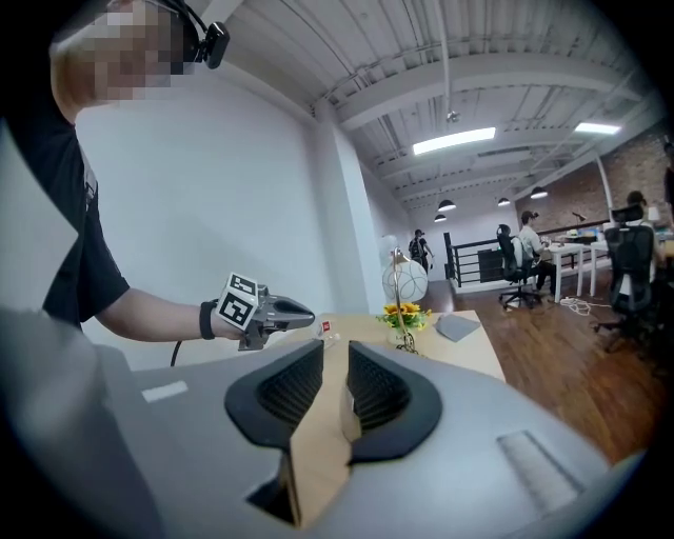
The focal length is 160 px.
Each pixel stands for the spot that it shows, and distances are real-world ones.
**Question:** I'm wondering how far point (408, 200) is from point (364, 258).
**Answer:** Approximately 15.5 feet

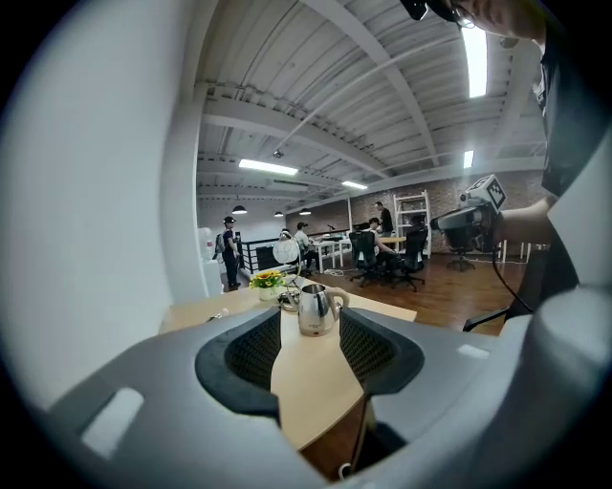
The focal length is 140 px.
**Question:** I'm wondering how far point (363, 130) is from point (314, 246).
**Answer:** Approximately 8.9 feet

